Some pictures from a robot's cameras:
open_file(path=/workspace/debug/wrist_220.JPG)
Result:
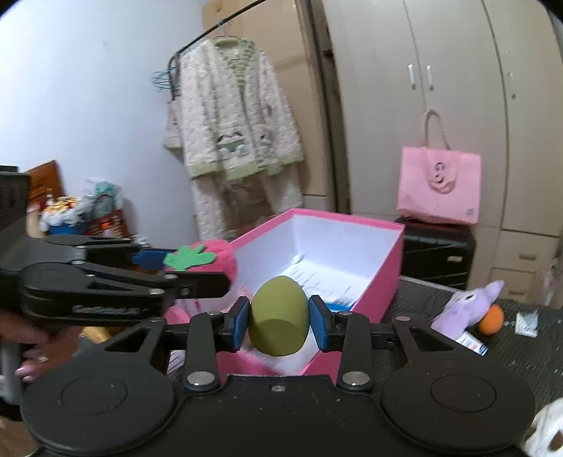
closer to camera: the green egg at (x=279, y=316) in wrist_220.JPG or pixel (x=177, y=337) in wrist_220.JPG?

pixel (x=177, y=337) in wrist_220.JPG

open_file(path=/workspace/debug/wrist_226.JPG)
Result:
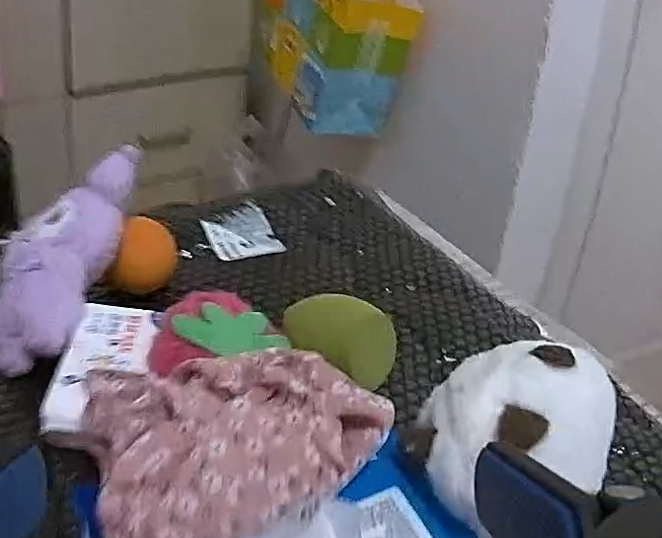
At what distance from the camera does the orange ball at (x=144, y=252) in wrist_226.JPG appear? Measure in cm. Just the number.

36.8

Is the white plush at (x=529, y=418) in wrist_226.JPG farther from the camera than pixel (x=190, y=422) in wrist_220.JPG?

yes

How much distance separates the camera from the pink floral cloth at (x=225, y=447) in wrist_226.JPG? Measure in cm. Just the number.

22.2

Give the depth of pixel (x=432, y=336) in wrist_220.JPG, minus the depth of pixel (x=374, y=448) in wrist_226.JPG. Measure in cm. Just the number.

-18.2

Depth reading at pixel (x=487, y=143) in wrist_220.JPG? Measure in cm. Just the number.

70.2

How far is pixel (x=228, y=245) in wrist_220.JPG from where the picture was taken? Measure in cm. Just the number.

20.8

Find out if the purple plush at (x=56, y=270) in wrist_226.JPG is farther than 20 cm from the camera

yes

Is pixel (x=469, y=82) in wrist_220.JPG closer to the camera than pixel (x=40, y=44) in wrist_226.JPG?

yes

